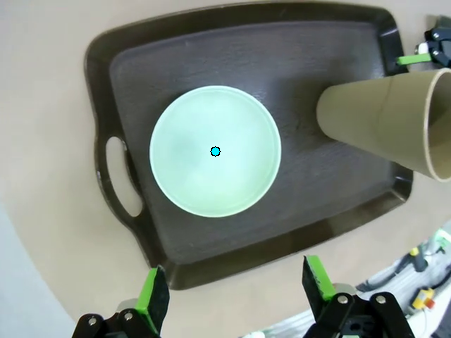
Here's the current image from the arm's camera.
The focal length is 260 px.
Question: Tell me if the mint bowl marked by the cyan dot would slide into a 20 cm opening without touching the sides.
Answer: yep

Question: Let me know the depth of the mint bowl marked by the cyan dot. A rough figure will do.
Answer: 25 cm

